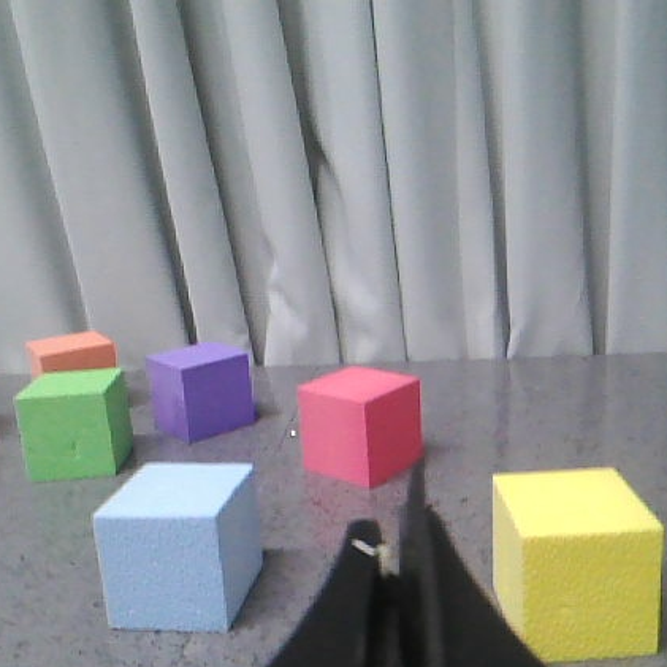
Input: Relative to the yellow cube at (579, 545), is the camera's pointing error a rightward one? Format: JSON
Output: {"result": "no"}
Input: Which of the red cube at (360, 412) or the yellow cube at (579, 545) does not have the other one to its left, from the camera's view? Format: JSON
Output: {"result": "the red cube"}
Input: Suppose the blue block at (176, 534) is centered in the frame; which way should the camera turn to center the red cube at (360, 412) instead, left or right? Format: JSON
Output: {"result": "right"}
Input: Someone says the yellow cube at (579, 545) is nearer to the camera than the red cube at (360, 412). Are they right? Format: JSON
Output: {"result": "yes"}
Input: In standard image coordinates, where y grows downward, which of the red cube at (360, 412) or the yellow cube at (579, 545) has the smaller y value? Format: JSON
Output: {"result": "the red cube"}
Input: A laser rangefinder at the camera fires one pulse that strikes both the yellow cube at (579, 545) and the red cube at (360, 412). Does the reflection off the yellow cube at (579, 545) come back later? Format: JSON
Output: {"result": "no"}
